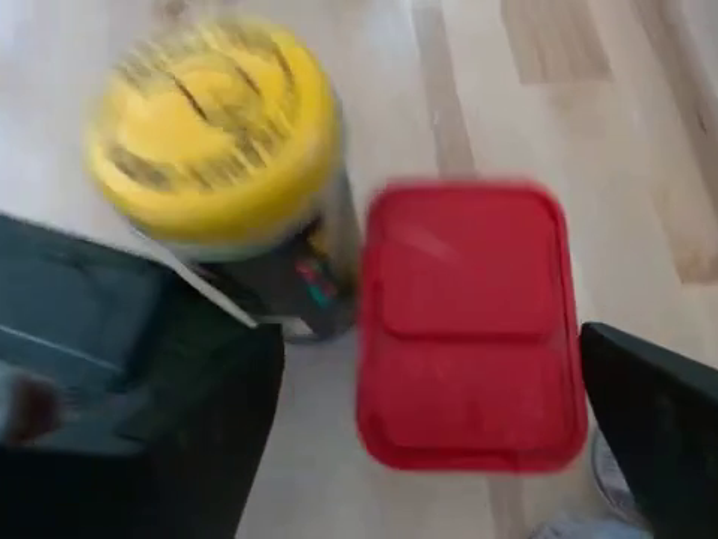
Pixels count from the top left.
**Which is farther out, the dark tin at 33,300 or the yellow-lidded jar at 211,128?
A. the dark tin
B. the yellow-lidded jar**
A. the dark tin

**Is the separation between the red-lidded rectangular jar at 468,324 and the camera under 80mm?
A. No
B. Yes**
A. No

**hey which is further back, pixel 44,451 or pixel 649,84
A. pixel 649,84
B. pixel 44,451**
A. pixel 649,84

